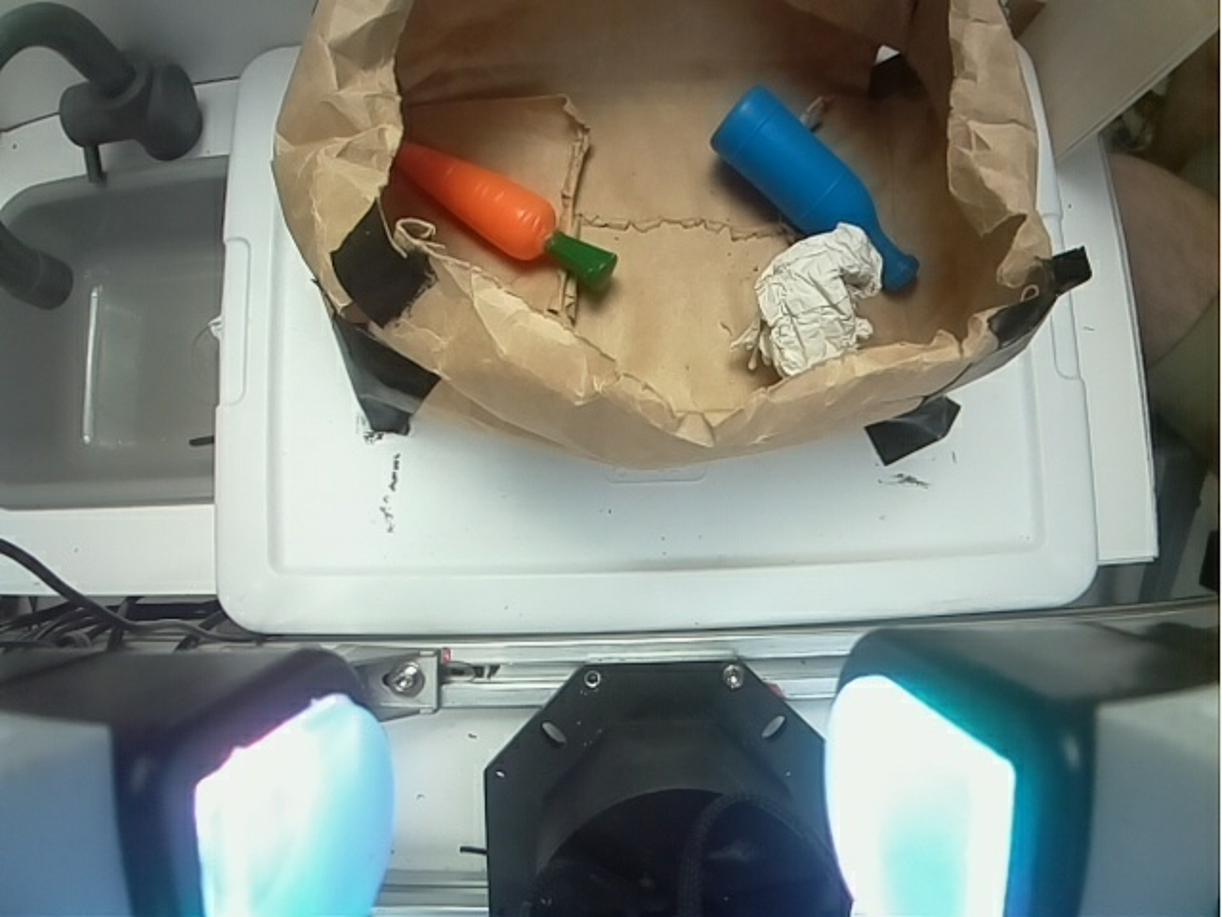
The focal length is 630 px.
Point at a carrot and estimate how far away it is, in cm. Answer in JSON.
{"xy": [489, 201], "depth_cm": 27.1}
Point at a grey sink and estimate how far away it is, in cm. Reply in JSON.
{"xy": [98, 365], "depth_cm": 38.2}
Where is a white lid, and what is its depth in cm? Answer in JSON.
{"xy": [629, 528], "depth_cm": 28.9}
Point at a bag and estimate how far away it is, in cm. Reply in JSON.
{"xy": [573, 390], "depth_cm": 16.9}
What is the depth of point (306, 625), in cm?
28.9
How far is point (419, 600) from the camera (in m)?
0.287
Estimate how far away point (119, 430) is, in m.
0.376
